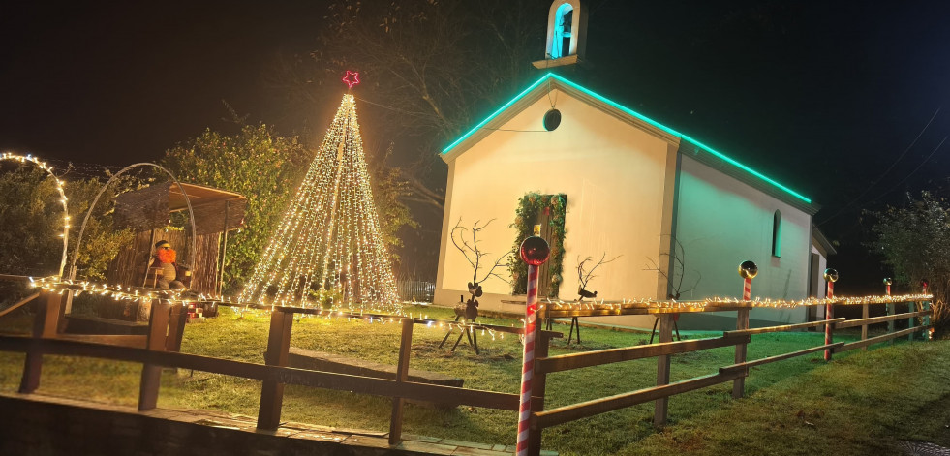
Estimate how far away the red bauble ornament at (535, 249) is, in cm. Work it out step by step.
Opposite edges: (519, 251), (551, 251)
Physical size ≈ 21.6 cm
Apparent size = 551 − 519 = 32 px
Focal length ≈ 640 px
Depth = focal length × physical size ÷ apparent size = 640 × 21.6 ÷ 32 = 432.0 cm
